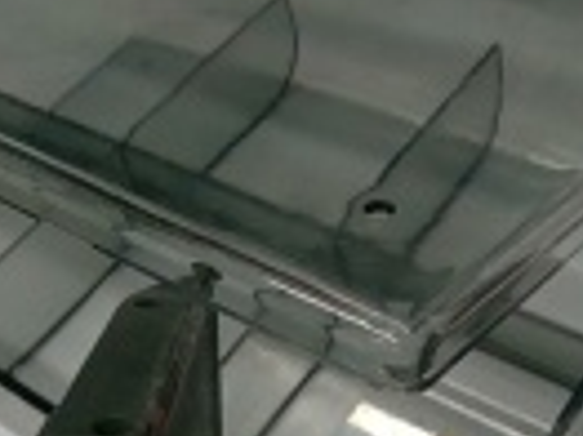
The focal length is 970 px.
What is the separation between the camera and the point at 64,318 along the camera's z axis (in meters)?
0.215

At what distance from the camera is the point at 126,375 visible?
0.266ft

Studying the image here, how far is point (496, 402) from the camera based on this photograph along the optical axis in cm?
17.5

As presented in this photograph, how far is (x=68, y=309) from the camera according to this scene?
21.7 centimetres

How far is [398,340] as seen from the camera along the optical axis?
0.091m
